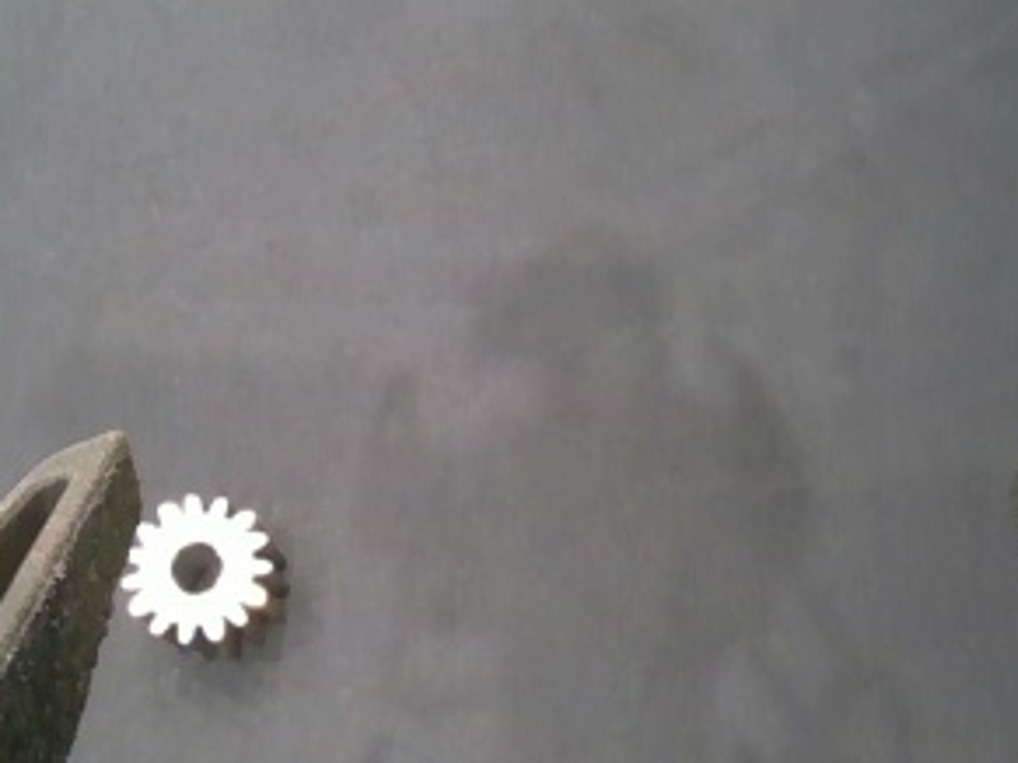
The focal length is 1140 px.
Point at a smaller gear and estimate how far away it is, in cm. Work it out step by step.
Position in the image: (201, 582)
Edge pixels: (190, 644), (226, 498)
Size in pixels = √((226 - 190)² + (644 - 498)²) = 150 px
Real size ≈ 4.2 cm
Distance = focal length · real size / size in pixels = 1140 · 4.2 / 150 = 31.9 cm
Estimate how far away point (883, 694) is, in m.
0.325
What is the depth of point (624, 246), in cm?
36.5
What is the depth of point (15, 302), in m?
0.367
